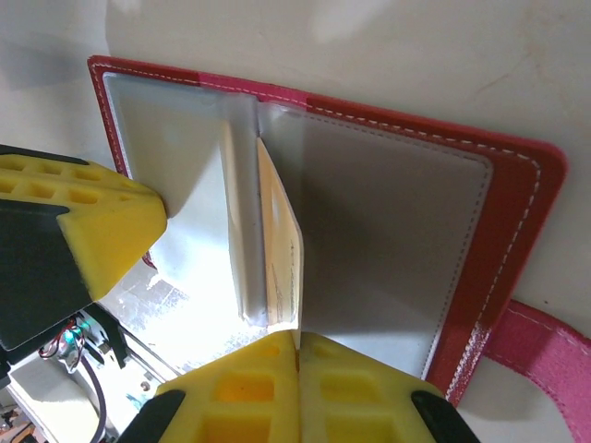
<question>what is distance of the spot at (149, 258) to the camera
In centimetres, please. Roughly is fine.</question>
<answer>19 cm</answer>
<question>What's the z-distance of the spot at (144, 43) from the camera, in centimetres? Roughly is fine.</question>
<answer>12 cm</answer>
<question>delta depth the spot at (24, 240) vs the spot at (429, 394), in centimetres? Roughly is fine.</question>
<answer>5 cm</answer>
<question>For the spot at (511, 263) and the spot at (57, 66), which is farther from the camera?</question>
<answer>The spot at (57, 66)</answer>
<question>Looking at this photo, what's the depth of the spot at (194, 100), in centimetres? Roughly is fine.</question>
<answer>11 cm</answer>
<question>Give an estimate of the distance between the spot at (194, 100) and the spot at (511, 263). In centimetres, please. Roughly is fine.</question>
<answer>10 cm</answer>
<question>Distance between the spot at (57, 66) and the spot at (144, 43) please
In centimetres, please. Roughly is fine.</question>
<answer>7 cm</answer>
